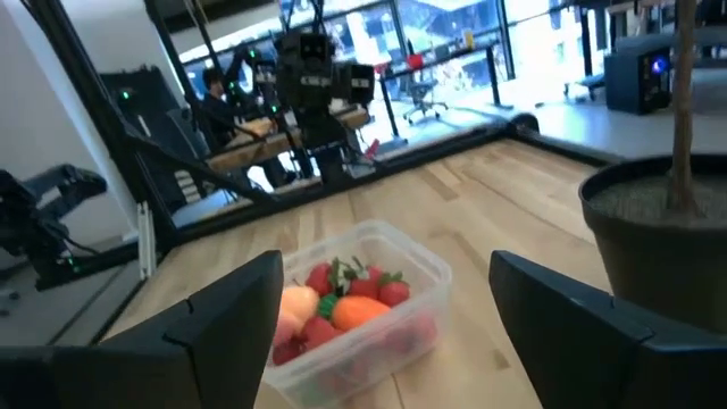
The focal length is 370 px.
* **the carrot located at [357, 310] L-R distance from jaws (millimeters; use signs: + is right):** -16
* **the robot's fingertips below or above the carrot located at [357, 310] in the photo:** above
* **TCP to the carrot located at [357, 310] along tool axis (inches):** 7
